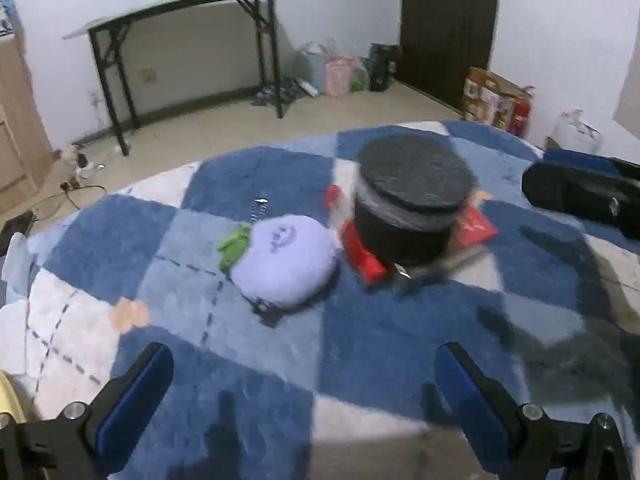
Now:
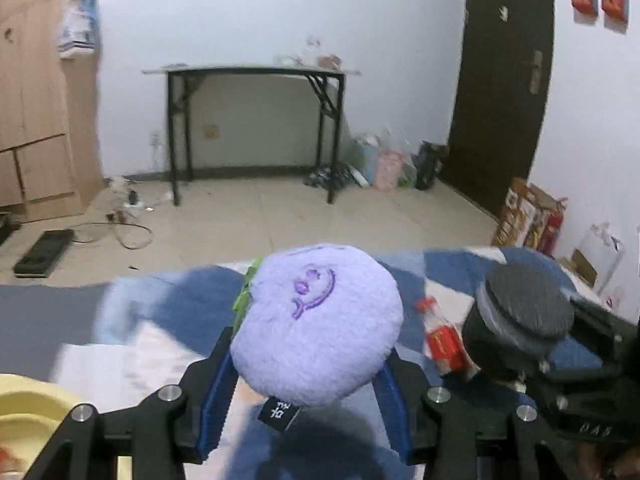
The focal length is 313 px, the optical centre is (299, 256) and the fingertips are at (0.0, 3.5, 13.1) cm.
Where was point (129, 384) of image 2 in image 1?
[30, 335]
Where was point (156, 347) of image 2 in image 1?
[49, 291]
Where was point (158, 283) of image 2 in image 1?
[55, 228]
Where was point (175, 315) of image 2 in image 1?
[64, 255]
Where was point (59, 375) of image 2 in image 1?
out of view
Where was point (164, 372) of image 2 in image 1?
[57, 315]
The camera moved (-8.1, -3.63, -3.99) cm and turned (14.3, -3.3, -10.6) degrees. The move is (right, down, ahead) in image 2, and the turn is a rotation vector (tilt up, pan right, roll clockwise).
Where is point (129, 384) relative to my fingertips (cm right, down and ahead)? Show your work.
Match in image 1: (30, 335)
Lens distortion: too large to triangulate
Depth by eye ≈ 20.6 cm
Right of the camera ≈ -13.5 cm
Down from the camera ≈ 10.2 cm
Offset = (right, down, depth) - fingertips = (-13.5, 10.2, 20.6) - (0.0, 3.5, 13.1) = (-13.5, 6.7, 7.5) cm
Would closing now pinch that exact spot? no
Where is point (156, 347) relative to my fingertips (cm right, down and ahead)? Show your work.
Match in image 1: (49, 291)
Lens distortion: too large to triangulate
Depth by eye ≈ 23.9 cm
Right of the camera ≈ -12.3 cm
Down from the camera ≈ 7.7 cm
Offset = (right, down, depth) - fingertips = (-12.3, 7.7, 23.9) - (0.0, 3.5, 13.1) = (-12.3, 4.2, 10.8) cm
Would closing now pinch that exact spot? no
